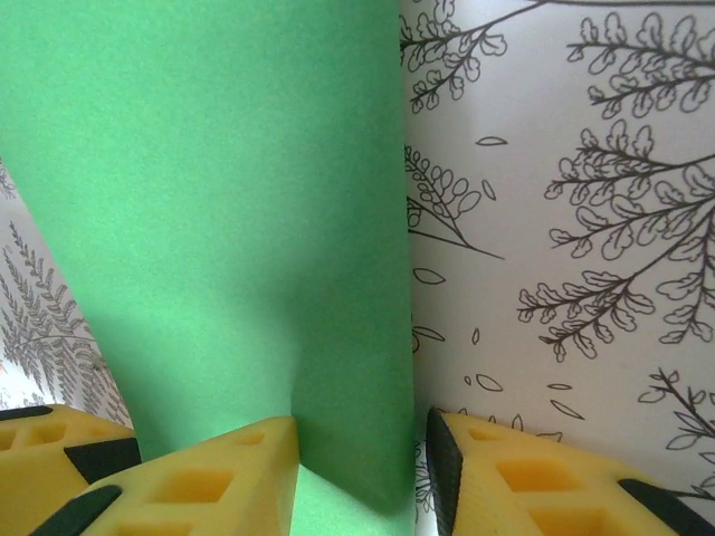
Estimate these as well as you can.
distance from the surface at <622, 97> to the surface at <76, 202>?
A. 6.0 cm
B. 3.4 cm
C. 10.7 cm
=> C
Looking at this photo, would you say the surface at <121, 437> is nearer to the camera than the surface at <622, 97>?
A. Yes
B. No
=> B
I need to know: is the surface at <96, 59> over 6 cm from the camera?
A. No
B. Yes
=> B
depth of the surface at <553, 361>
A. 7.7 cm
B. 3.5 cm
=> A
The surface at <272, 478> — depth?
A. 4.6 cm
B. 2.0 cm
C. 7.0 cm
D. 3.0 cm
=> C
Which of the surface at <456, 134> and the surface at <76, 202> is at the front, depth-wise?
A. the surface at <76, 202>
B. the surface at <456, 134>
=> B
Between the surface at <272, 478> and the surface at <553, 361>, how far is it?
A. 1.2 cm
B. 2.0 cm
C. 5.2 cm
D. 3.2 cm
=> C
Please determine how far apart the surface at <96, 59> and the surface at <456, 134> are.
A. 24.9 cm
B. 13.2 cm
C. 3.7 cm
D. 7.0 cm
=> D
